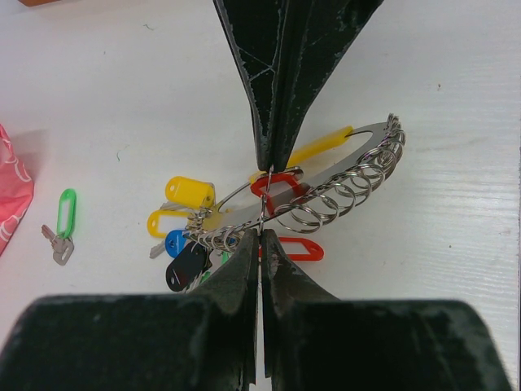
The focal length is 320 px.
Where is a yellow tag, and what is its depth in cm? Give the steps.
Location: (187, 191)
Edges: (187, 206), (193, 180)
Size in pixels = sqrt((193 - 187)^2 + (206 - 180)^2) = 27 px
Real size ≈ 2.1 cm
Depth = focal length * real size / size in pixels = 320 * 2.1 / 27 = 24.9 cm
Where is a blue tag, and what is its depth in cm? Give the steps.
Location: (174, 240)
Edges: (175, 230), (175, 257)
Size in pixels = 257 - 230 = 27 px
Real size ≈ 2.1 cm
Depth = focal length * real size / size in pixels = 320 * 2.1 / 27 = 24.9 cm
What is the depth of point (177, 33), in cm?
29.9
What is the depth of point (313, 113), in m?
0.230
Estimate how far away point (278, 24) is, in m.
0.080
